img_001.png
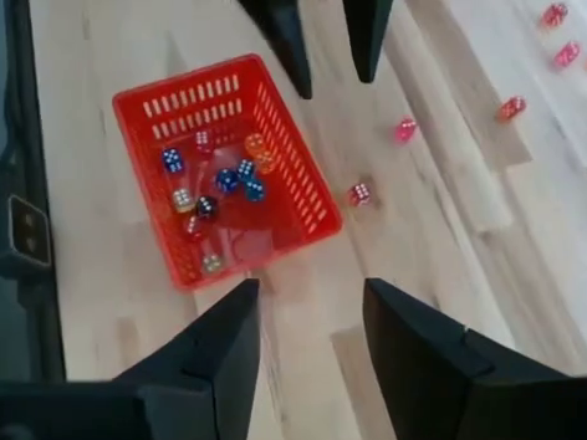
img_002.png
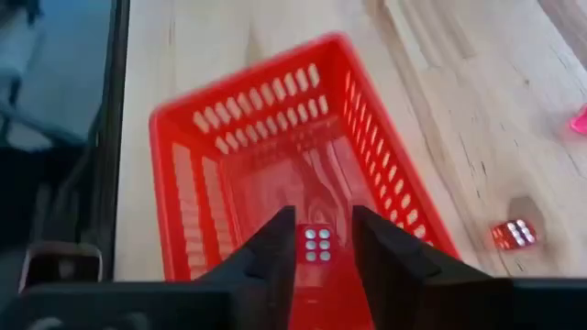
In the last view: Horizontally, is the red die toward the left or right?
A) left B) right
B)
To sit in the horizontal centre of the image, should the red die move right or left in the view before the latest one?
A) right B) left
B)
